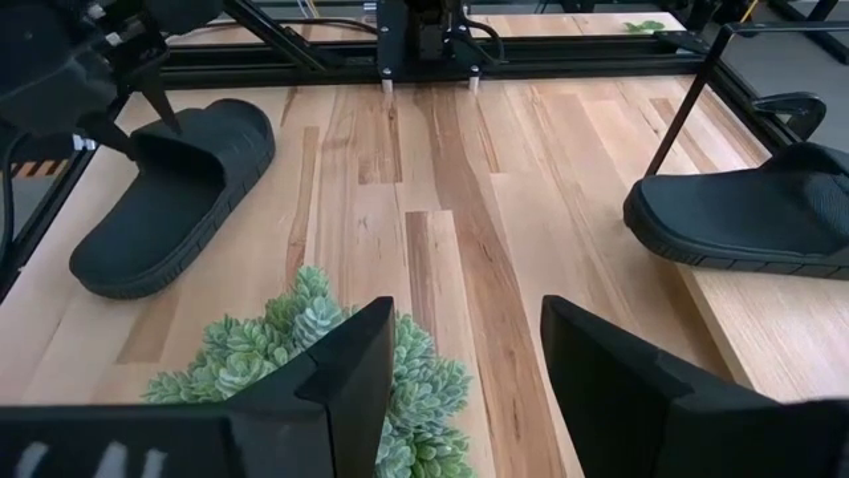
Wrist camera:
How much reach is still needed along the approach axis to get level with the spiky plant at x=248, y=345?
5.4 centimetres.
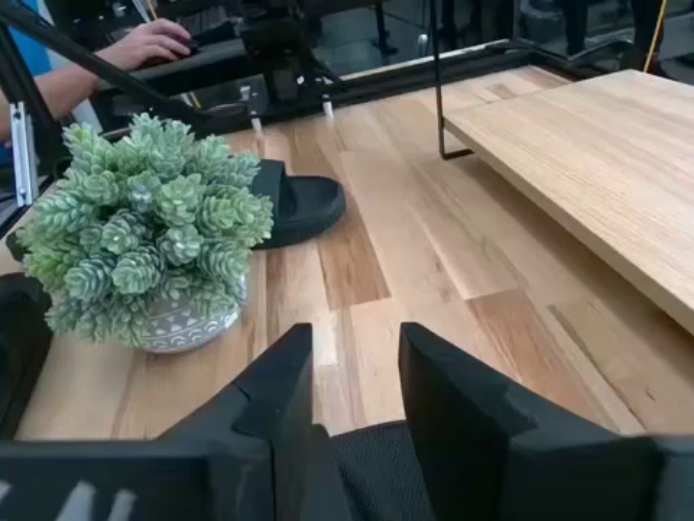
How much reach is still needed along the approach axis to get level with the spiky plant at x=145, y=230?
13.1 centimetres.
